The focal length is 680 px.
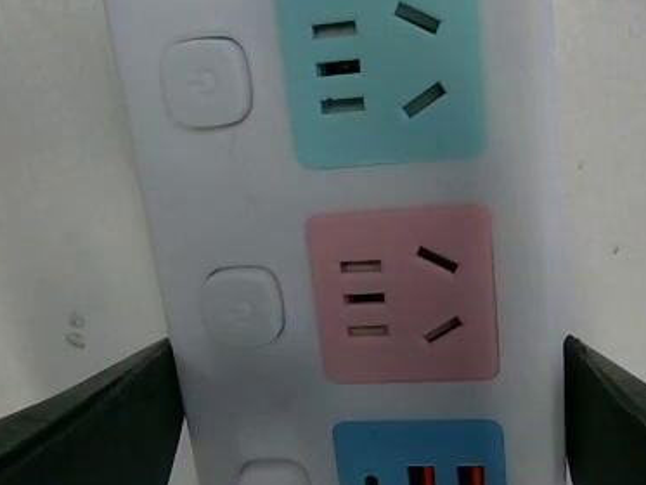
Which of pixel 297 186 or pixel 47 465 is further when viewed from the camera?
pixel 297 186

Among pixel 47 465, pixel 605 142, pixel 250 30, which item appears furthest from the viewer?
pixel 605 142

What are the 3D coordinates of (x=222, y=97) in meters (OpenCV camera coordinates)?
(-0.017, -0.025, 0.122)

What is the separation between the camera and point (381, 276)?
123 millimetres

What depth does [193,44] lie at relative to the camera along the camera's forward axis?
122 millimetres

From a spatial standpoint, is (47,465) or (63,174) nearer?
(47,465)

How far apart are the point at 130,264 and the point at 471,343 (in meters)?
0.086

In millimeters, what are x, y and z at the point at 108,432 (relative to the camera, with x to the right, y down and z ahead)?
(-34, 31, 112)

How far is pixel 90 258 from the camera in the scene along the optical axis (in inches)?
6.61

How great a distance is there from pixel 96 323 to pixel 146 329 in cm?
1.2

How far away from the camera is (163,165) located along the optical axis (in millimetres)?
128

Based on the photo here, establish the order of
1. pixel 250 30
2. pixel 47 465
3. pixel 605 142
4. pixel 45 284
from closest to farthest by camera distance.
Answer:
1. pixel 47 465
2. pixel 250 30
3. pixel 605 142
4. pixel 45 284

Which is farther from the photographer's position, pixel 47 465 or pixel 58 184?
pixel 58 184

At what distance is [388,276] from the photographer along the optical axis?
123 mm

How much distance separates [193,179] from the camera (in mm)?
128

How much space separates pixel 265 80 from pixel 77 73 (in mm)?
59

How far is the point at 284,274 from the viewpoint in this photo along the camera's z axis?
5.03 inches

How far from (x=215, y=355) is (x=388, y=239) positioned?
0.042 m

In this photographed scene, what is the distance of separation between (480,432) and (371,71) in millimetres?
69

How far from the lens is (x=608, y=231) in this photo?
0.500ft

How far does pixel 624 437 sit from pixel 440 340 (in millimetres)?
37

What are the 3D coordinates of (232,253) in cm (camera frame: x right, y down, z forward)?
(-1.6, 0.2, 12.9)

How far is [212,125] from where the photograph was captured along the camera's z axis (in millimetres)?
124
